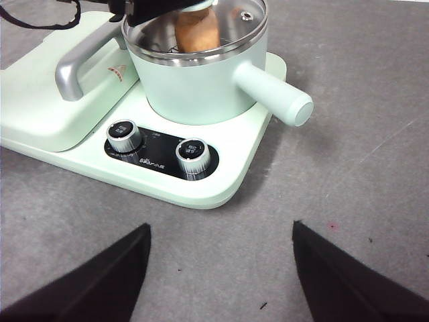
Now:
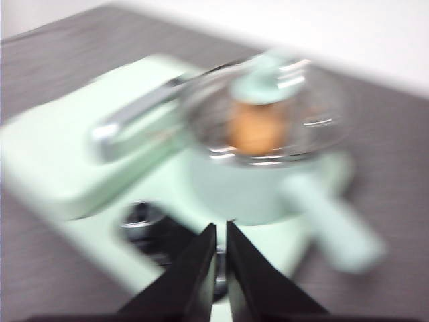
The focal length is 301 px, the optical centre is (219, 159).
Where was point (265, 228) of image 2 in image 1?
[228, 123]
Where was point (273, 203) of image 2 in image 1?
[229, 97]
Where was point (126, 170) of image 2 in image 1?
[98, 102]
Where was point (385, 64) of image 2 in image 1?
out of view
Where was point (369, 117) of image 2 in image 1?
[311, 25]
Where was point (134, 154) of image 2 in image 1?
[101, 88]
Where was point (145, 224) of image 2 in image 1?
[126, 138]
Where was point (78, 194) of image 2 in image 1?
[61, 128]
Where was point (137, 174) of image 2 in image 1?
[110, 107]
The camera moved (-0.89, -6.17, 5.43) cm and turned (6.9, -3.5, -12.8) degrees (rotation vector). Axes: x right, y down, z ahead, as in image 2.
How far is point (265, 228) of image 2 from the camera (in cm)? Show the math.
Match in image 1: (228, 123)
Lens distortion: small
Without the rotation = (228, 123) rotated by (-6.9, 3.5, 12.8) degrees = (250, 164)
Shift in y = 164 - 228 = -64 px
Pixels from centre = 164 - 159 = 5 px
Depth = (focal length * move down - pixels from centre * move ahead) / shift = (301 * (-6.17) - 5 * 5.43) / (-64) = (-1857.17 - 27.15) / (-64) = -1884.32 / (-64) = 29.4 cm
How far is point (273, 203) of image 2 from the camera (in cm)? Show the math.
Match in image 1: (229, 97)
Lens distortion: small
Without the rotation = (229, 97) rotated by (-6.9, 3.5, 12.8) degrees = (256, 139)
Shift in y = 139 - 203 = -64 px
Pixels from centre = 139 - 159 = -20 px
Depth = (focal length * move down - pixels from centre * move ahead) / shift = (301 * (-6.17) - (-20) * 5.43) / (-64) = (-1857.17 - (-108.6)) / (-64) = -1748.57 / (-64) = 27.3 cm
